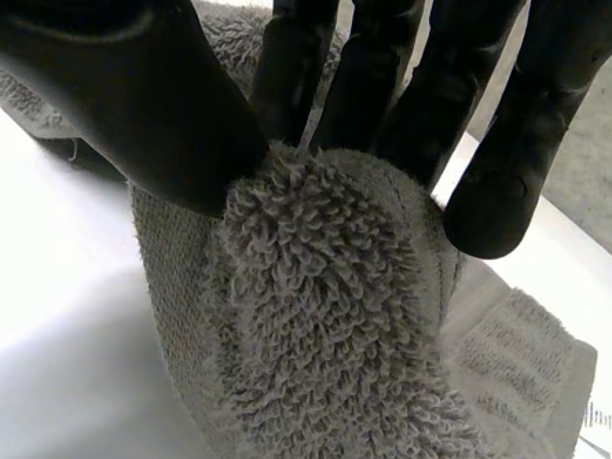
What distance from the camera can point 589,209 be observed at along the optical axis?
67.0cm

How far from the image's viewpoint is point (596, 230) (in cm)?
66.7

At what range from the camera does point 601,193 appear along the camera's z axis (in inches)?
25.99

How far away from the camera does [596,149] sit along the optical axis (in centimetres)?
65.9

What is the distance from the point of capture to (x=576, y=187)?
67.7 centimetres

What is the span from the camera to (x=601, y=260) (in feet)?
1.987
